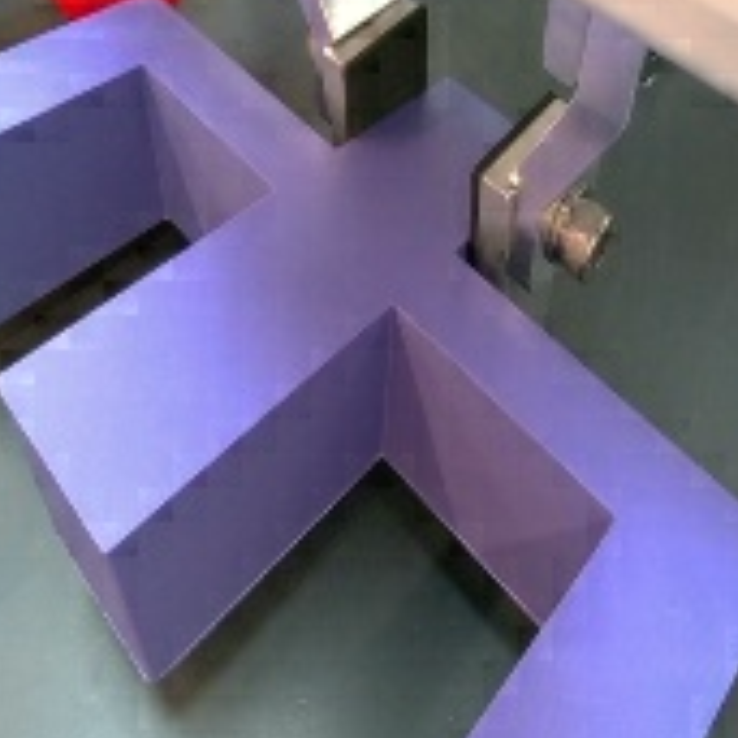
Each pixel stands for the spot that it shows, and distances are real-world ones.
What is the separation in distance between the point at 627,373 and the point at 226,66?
0.11 meters

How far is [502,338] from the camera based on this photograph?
114 millimetres

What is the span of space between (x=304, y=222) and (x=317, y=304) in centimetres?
1.6

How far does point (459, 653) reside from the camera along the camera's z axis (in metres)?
0.13

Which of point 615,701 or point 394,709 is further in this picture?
point 394,709

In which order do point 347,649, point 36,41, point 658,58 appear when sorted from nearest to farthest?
1. point 347,649
2. point 36,41
3. point 658,58

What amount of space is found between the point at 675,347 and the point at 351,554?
0.298ft

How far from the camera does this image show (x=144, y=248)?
17.2 cm

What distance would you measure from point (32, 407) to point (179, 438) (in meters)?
0.02

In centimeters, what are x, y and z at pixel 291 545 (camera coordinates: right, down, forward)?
(-1.4, 2.4, 12.3)

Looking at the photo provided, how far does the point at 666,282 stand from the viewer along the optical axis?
0.17 meters

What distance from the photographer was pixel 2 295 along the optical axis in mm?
150

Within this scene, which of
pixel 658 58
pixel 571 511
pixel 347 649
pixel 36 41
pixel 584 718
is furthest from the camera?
pixel 658 58

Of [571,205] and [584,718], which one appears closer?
[584,718]

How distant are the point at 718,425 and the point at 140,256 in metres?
0.14

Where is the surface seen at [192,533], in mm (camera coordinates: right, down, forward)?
(-26, 18, 101)

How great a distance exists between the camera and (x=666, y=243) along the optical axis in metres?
0.18

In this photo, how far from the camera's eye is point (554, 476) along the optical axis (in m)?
0.10

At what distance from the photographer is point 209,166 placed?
14.5 cm

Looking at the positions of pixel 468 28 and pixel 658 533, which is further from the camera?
pixel 468 28

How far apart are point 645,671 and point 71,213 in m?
0.13

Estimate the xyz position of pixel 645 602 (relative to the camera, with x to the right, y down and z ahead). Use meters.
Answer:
(0.038, 0.024, 0.090)

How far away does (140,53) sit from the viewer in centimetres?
15.1
